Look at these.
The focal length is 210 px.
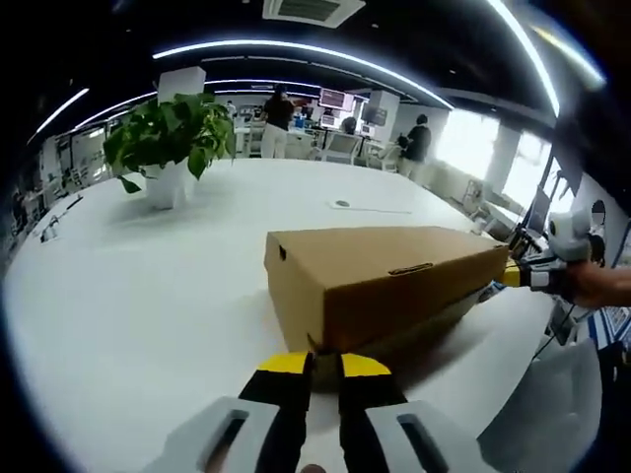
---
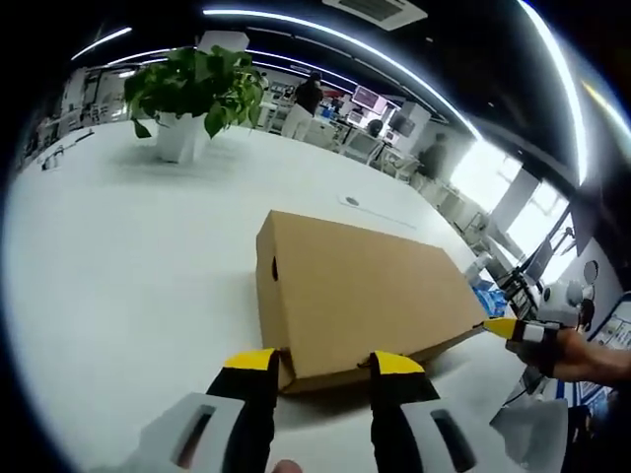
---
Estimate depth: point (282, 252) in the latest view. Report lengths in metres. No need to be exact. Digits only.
0.15
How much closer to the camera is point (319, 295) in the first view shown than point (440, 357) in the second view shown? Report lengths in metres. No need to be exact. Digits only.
0.16
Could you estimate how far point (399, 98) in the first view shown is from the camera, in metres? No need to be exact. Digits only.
4.28
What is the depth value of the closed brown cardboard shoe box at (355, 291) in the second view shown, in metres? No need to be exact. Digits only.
0.15
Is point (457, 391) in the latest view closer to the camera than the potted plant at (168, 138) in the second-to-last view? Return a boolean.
True
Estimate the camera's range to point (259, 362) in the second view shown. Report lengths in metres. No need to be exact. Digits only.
0.09
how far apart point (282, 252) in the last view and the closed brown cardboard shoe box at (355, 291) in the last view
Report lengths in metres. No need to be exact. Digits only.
0.06
